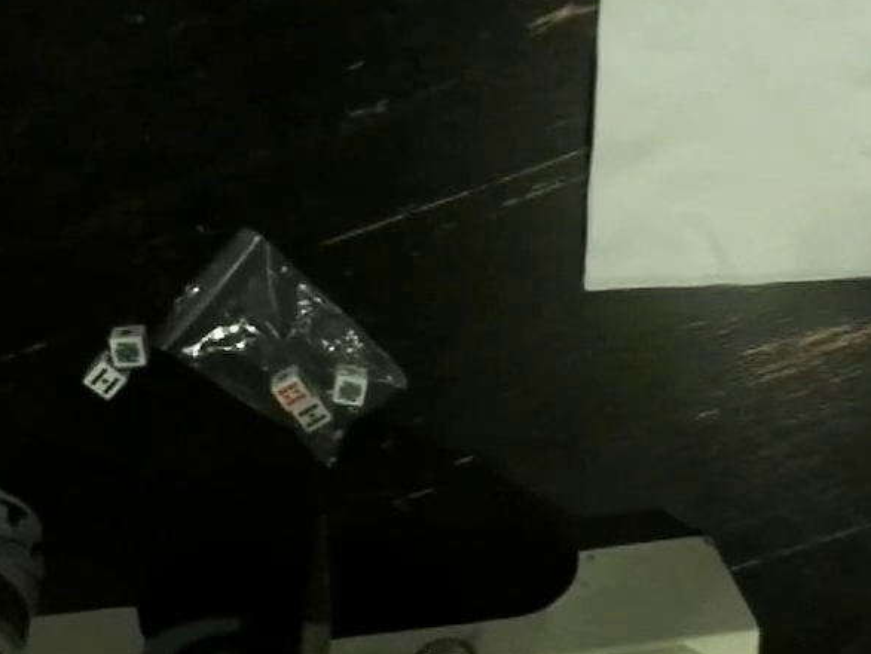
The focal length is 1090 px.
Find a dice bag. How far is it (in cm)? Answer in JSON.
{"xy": [281, 338], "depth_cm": 56.1}
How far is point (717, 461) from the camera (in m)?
0.61
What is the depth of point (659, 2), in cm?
49.4
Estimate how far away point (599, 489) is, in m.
0.62
